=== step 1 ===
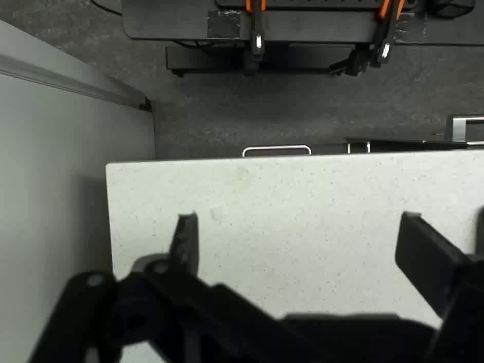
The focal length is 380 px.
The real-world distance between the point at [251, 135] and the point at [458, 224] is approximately 88.5 cm.
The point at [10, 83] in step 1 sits 47.3 cm from the camera.
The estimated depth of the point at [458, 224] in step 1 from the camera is 50.0 cm.
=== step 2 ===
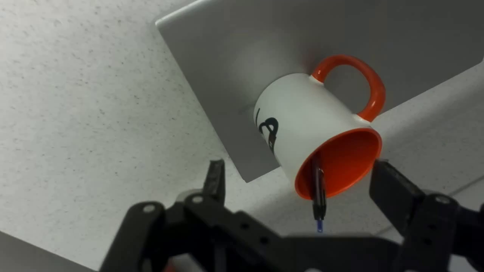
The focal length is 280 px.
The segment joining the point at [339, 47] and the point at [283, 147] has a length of 12.9 cm.
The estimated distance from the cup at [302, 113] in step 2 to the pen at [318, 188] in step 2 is 7.0 cm.
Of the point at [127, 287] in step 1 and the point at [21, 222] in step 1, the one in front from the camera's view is the point at [127, 287] in step 1.
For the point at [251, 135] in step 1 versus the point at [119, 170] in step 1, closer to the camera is the point at [119, 170] in step 1.
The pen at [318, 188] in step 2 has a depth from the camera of 24.8 cm.
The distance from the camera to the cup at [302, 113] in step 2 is 23.7 cm.
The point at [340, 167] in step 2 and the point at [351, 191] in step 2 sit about 21.1 cm from each other.
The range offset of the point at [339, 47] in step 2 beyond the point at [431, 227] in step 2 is 19.6 cm.
